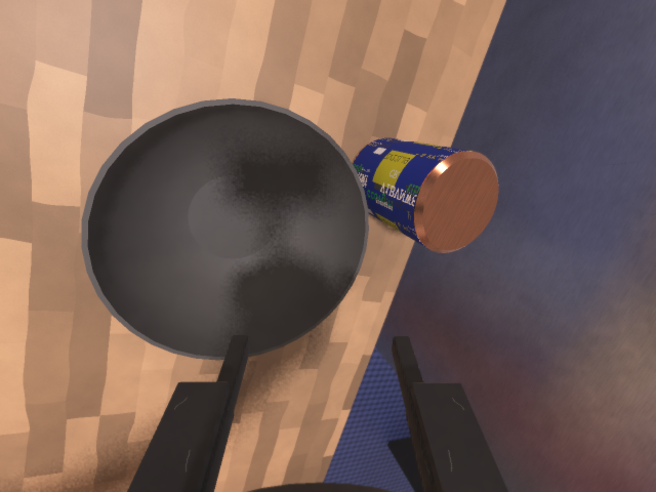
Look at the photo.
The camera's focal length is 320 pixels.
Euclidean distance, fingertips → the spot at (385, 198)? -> 14.0 cm
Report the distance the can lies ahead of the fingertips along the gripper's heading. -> 9.7 cm
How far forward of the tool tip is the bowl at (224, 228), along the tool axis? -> 14.6 cm
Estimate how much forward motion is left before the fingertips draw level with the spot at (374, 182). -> 14.9 cm
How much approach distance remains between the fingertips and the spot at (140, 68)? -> 14.6 cm
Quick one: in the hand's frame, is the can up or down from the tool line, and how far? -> 3.5 cm up
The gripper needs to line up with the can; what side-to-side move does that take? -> 7.0 cm to the right
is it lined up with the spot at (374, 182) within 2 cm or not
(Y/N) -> N
